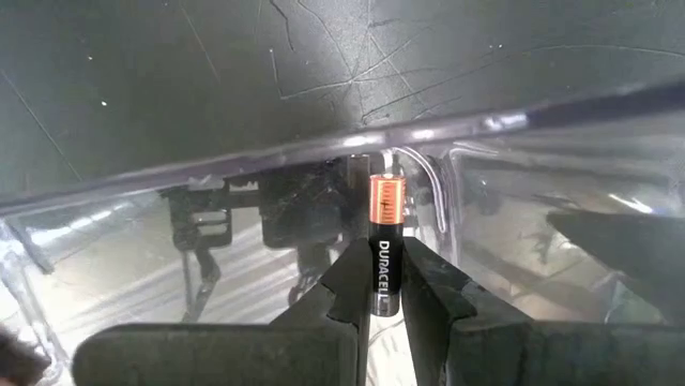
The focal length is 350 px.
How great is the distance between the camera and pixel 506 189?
132 mm

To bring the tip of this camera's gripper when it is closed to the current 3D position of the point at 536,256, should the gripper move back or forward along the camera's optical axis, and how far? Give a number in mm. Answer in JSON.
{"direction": "forward", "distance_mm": 33}

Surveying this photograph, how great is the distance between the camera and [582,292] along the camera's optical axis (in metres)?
0.151

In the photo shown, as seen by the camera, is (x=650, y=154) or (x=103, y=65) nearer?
(x=103, y=65)

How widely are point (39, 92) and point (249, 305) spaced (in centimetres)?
10.1

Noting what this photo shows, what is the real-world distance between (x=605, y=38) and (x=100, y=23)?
175 mm

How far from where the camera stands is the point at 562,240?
0.143m

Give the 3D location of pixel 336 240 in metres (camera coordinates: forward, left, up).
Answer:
(0.126, 0.004, -0.017)

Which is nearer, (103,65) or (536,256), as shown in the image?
(103,65)

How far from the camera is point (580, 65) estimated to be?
0.126 m

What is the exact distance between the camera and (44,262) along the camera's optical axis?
0.122 m

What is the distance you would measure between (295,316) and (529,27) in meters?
0.126

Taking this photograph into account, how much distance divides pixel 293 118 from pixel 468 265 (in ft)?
0.288

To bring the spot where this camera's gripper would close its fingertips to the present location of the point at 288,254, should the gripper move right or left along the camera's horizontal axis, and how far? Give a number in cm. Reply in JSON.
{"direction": "left", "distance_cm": 3.2}

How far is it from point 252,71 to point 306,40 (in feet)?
0.069

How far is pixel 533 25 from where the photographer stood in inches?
4.77

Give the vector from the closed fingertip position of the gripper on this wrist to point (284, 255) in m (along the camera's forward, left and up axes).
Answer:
(0.016, 0.034, -0.004)

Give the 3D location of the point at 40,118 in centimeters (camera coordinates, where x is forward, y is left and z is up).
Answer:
(11.4, 10.4, 2.6)

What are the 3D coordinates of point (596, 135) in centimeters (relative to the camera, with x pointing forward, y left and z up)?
(13.3, -9.7, 2.3)

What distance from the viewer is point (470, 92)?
125mm

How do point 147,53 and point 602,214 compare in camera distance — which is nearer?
point 147,53

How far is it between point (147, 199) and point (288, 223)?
1.96 inches

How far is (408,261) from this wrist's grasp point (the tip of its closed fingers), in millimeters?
20

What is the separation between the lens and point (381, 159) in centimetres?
12.1

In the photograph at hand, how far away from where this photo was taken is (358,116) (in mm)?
120
